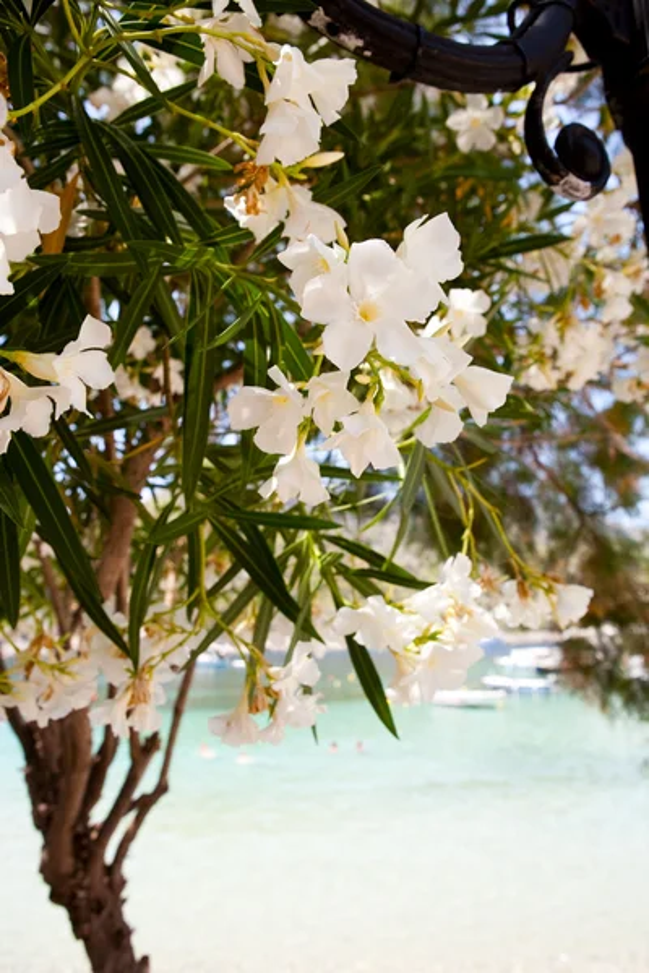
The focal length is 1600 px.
Under 310 mm from the camera, the white oleander flower @ column 365, row 307?
(A) Yes
(B) No
-> (B)
Could you estimate how far the spot at pixel column 73, row 811 is from the camera?
(A) 682 mm
(B) 2323 mm
(C) 1259 mm
-> (C)
When you look at this picture and think about how far things are from the camera, which would you say is nearer, the brown branch @ column 161, row 779 or the narrow pointed leaf @ column 59, row 529?
(A) the narrow pointed leaf
(B) the brown branch
-> (A)
How far does the green leaf @ column 198, row 383 lie from the point of view of this shot?
(A) 541 mm
(B) 793 mm
(C) 1163 mm
-> (B)
closer to camera: the spot at pixel column 185, row 642 or the white flower cluster @ column 378, row 351?
(A) the spot at pixel column 185, row 642
(B) the white flower cluster @ column 378, row 351
-> (B)
Does the camera see the spot at pixel column 151, row 665 at a greater distance than the spot at pixel column 414, row 282?
(A) Yes
(B) No
-> (A)
How far is the narrow pointed leaf @ column 59, row 529 away from the white oleander flower @ column 365, row 307?
(A) 212 mm
(B) 851 mm
(C) 424 mm
(D) 106 mm
-> (A)
